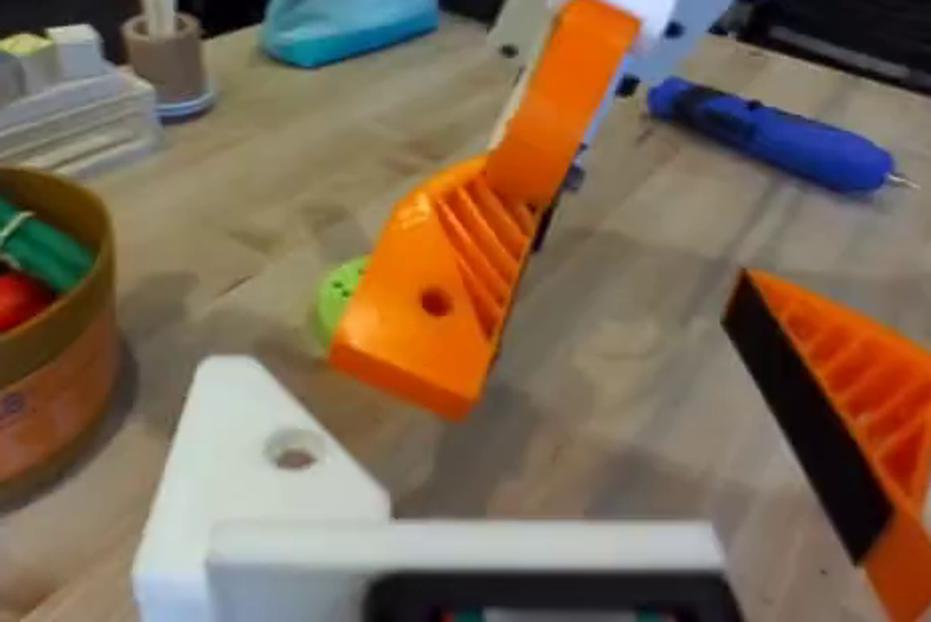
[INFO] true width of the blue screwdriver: 0.04 meters
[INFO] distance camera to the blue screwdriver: 0.59 meters
